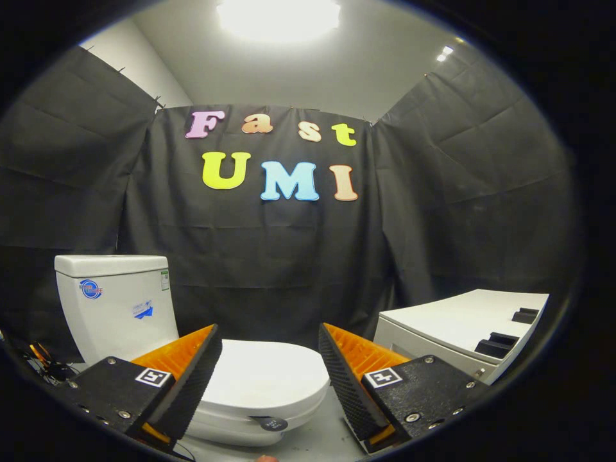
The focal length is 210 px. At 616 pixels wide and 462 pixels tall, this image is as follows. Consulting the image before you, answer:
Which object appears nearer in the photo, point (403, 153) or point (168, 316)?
point (168, 316)

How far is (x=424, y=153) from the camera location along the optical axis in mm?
1016

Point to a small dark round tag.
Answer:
(274,423)

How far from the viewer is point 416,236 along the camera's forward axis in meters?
1.09

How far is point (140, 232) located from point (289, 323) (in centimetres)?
116.3

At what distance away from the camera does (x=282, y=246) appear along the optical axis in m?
1.25

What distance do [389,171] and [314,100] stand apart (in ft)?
5.72

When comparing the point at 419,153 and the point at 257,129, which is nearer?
the point at 419,153

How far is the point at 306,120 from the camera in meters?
1.50

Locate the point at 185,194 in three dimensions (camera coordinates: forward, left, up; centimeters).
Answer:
(114.5, 77.6, 27.6)

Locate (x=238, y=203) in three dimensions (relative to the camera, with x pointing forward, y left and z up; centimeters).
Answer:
(124.0, 43.4, 20.0)

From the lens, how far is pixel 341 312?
127.6 cm

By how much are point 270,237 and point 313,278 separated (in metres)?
0.40

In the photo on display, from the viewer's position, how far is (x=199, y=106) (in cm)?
132.6

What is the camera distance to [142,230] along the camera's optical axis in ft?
3.24

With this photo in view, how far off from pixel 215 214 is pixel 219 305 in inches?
25.79

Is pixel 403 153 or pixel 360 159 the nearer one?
pixel 403 153

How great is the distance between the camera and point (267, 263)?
1214 mm
